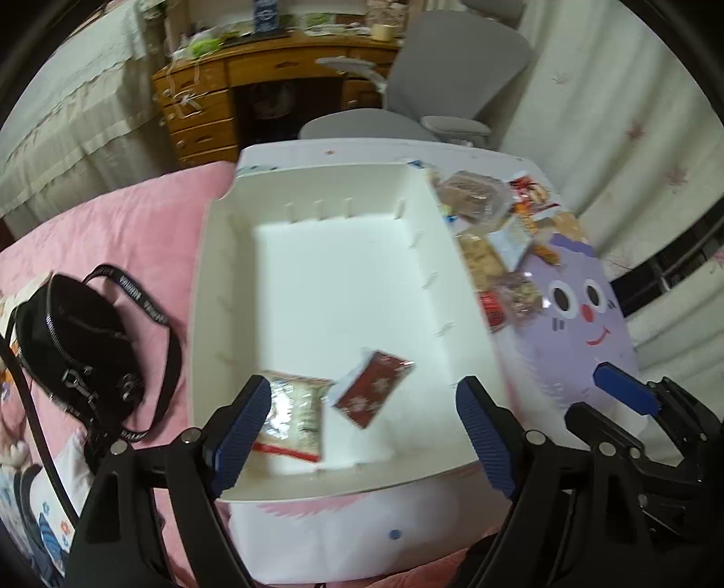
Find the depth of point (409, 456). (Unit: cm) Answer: It's about 25 cm away.
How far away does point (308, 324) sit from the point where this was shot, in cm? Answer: Roughly 30 cm from the viewpoint.
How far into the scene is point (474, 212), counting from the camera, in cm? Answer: Roughly 36 cm.
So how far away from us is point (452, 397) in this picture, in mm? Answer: About 277 mm.
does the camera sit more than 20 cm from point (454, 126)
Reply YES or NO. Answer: YES
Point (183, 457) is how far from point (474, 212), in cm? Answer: Approximately 40 cm.
